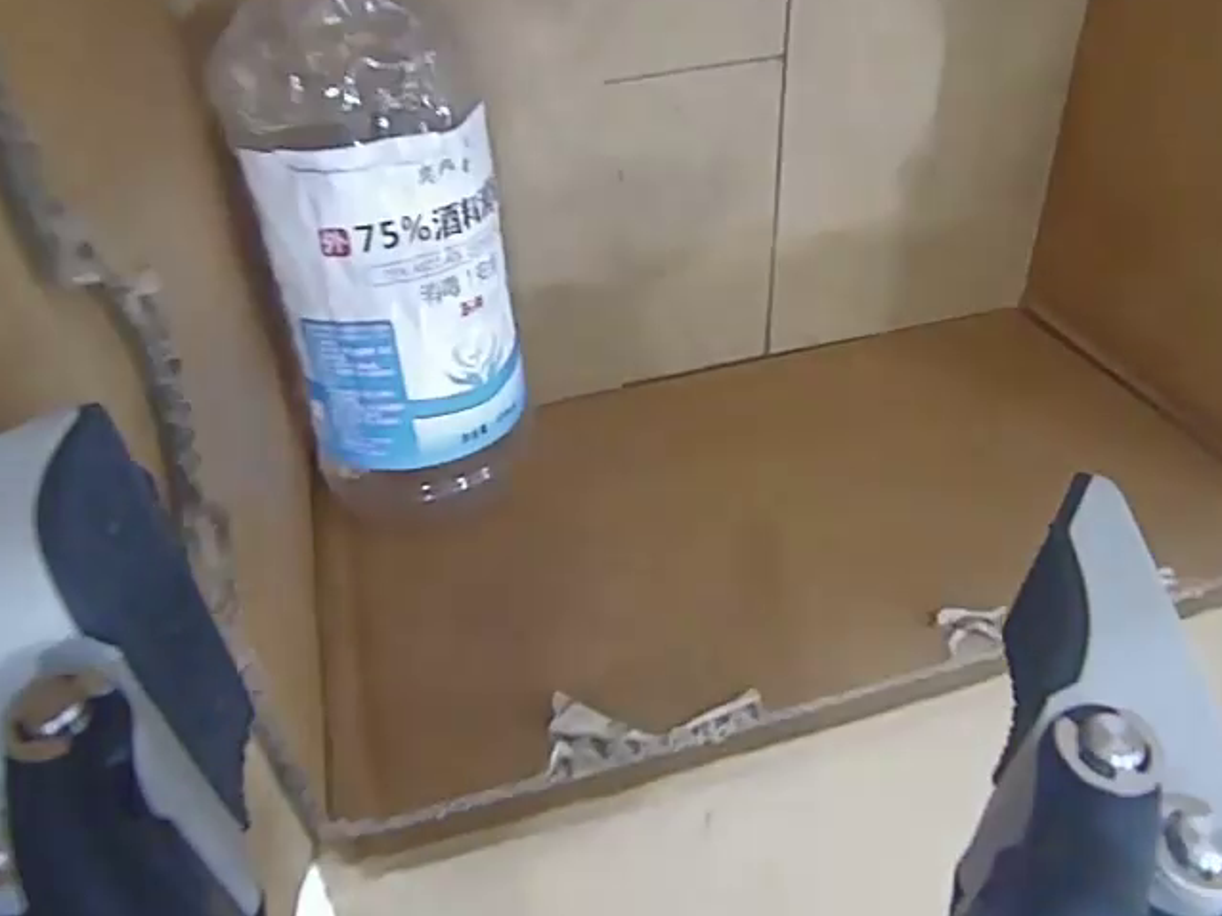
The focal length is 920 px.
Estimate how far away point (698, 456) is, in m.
0.296
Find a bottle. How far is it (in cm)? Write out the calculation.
Pixel: (350, 132)
Edge pixels: (249, 192), (483, 121)
Span in the image = sqrt((483 - 249)^2 + (192 - 121)^2) = 245 px
Physical span ≈ 6.0 cm
Depth = focal length * physical span / span in the image = 920 * 6.0 / 245 = 22.5 cm
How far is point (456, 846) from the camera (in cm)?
20.0
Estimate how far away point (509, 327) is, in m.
0.256
